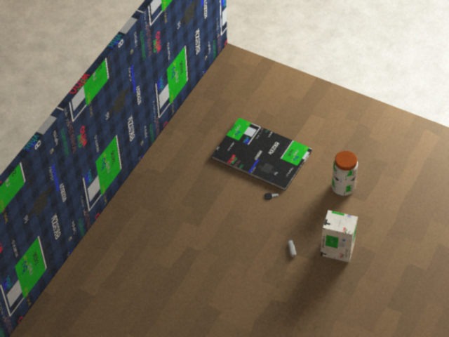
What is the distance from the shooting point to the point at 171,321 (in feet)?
10.106

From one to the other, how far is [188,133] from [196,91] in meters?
0.165

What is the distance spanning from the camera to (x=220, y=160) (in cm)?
339.5

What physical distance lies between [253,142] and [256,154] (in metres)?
0.045

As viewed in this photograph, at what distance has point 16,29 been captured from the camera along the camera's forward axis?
475.6 cm

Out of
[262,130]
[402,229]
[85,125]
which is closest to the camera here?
[85,125]

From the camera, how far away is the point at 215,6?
350.6 cm

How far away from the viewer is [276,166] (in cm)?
337.1

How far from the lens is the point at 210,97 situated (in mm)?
3555

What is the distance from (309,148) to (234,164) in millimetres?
222

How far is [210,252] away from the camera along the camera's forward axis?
10.537 ft

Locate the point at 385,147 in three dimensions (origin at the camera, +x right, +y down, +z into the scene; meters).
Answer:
(0.463, -0.060, 3.424)

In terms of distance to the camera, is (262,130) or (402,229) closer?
(402,229)

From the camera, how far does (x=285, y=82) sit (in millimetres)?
3586

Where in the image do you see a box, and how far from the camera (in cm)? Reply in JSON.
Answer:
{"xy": [338, 236], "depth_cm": 310.5}

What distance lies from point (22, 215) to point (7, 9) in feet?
6.950

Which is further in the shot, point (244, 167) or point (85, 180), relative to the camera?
point (244, 167)

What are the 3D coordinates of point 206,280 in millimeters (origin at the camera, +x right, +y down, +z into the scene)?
(-47, 297, 3157)
